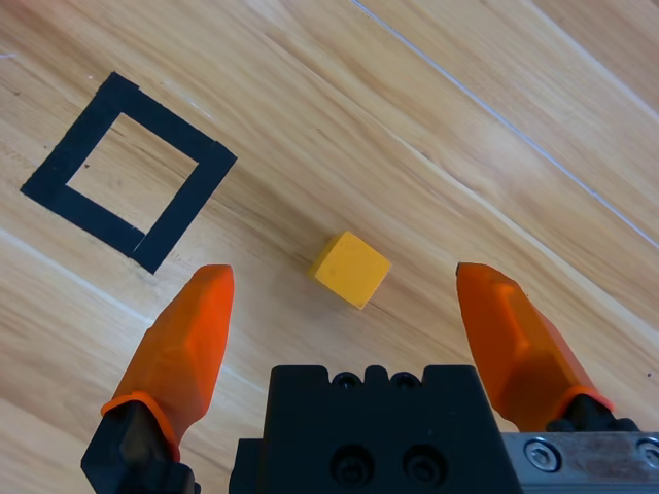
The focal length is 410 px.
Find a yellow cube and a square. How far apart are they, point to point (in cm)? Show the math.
Yellow cube: at (348, 267), depth: about 26.7 cm
Square: at (117, 97), depth: about 27.8 cm
Offset in the image plane: about 19.8 cm
Depth offset = 27.8 - 26.7 = 1.1 cm
Distance = sqrt(offset in the image plane^2 + depth offset^2) = sqrt(19.8^2 + 1.1^2) = 19.8 cm
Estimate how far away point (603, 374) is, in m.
0.348
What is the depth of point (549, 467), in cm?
7.1
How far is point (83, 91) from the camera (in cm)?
27.4
